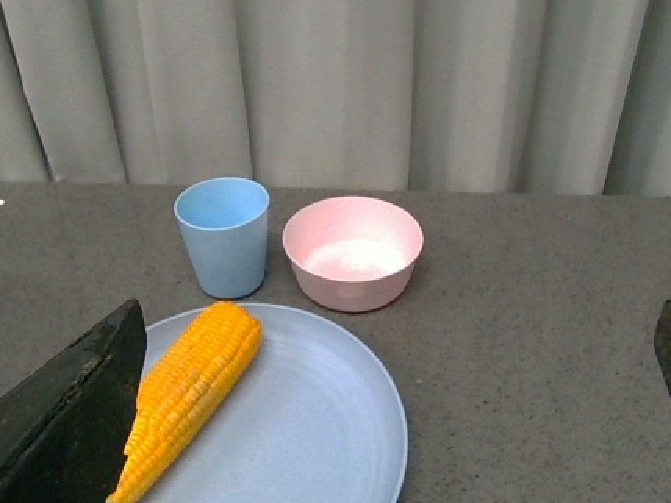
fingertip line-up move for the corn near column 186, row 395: Left 10.1 cm; down 24.0 cm.
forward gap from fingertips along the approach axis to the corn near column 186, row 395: 18.7 cm.
